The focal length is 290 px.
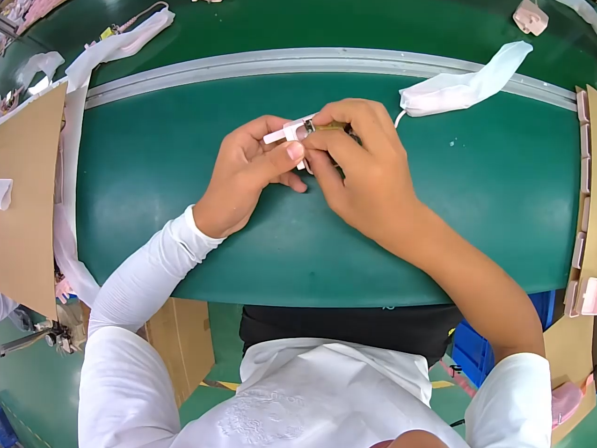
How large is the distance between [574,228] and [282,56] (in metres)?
0.521

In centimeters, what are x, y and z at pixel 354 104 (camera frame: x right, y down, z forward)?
(4.6, -10.1, 22.4)

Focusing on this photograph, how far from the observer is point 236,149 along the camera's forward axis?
27.4 centimetres

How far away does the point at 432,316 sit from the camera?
46.0cm

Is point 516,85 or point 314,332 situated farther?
point 314,332

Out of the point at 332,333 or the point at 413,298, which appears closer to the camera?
the point at 413,298

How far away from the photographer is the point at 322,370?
1.206 ft

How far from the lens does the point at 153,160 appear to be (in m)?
0.358

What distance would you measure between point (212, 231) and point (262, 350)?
0.314 metres

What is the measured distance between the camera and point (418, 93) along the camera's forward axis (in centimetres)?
29.4

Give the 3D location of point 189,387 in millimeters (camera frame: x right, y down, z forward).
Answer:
(-415, 593, 878)

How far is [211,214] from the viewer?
274 mm

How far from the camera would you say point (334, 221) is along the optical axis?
1.115ft

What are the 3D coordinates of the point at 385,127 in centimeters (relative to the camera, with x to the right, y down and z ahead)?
(7.5, -8.5, 23.4)

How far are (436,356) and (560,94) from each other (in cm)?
55.2

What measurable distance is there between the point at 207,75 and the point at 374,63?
0.750 feet

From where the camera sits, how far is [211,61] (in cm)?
36.0

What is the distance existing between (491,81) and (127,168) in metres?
0.517

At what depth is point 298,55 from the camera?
33.8cm

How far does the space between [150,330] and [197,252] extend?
1.978 ft
